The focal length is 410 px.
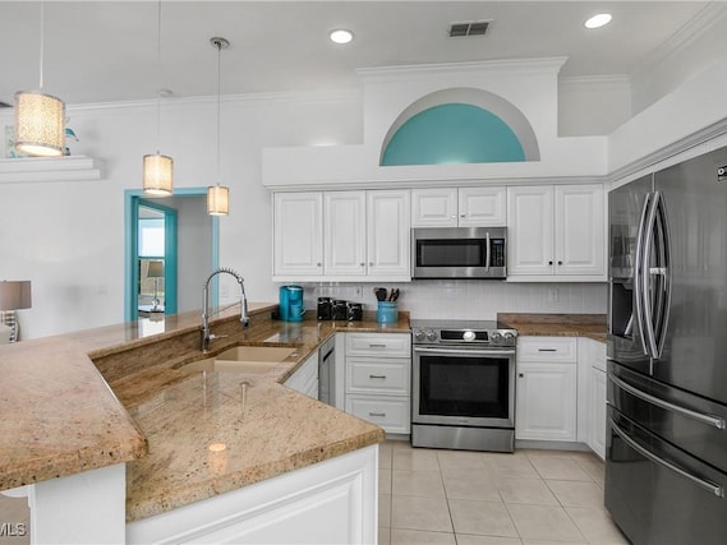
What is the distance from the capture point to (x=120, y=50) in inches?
124

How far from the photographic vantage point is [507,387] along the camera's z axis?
10.4 feet

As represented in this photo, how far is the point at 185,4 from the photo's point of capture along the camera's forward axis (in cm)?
261

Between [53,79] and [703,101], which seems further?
[53,79]

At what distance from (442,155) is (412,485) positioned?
9.09ft

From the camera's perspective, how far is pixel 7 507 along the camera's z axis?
2.24 metres

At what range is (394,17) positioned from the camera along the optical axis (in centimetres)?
281

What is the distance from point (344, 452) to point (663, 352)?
5.20 feet

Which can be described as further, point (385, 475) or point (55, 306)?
point (55, 306)

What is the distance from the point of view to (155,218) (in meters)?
6.14

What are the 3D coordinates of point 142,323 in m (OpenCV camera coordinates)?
(-1.24, 0.29, 2.27)

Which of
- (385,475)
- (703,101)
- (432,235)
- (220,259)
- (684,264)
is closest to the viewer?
(684,264)

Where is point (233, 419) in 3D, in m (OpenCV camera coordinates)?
(-0.38, 0.42, 1.17)

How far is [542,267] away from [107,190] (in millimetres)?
4295

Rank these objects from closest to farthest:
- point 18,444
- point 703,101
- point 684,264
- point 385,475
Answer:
point 18,444 < point 684,264 < point 703,101 < point 385,475

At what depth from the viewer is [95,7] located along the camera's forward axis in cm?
263

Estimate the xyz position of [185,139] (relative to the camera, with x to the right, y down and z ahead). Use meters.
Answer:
(-1.81, -1.35, 4.14)

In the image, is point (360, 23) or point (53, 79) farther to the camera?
point (53, 79)

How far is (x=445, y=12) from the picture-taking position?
2772 millimetres

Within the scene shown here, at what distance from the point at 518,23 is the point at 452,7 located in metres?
0.53

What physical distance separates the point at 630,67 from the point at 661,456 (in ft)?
10.5

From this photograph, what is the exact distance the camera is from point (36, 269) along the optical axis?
170 inches

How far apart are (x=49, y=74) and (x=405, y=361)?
3.91 meters
